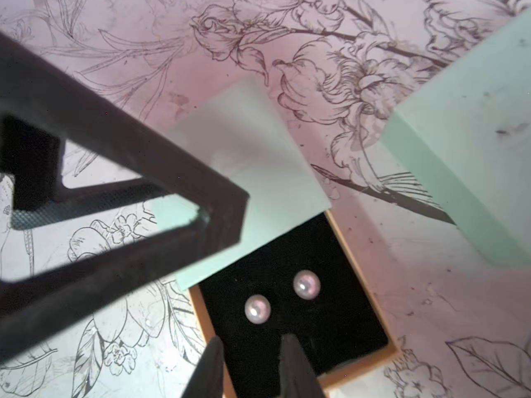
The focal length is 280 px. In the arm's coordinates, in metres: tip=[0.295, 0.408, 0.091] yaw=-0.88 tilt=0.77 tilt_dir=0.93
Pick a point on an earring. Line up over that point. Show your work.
Earring: pixel (306, 279)
Going straight down, the gripper lands at: (277, 326)
Offset right in the image ≈ 0.016 m
Offset up in the image ≈ 0.023 m
Image right, in the arm's axes = (cos(yaw), sin(yaw)) = (cos(-0.88), sin(-0.88)) = (0.637, -0.771)
Image up, in the arm's axes = (-sin(yaw), cos(yaw)) = (0.771, 0.637)
Move = offset right × image right + offset up × image up = 0.016 × (0.637, -0.771) + 0.023 × (0.771, 0.637) = (0.028, 0.002) m
Target = tip + move = (0.295, 0.408) + (0.028, 0.002) = (0.323, 0.410) m
Length of the move = √(0.028² + 0.002²) = 0.028 m
Lined up already (within 0.02 m)? 0.028 ≥ 0.02, so no
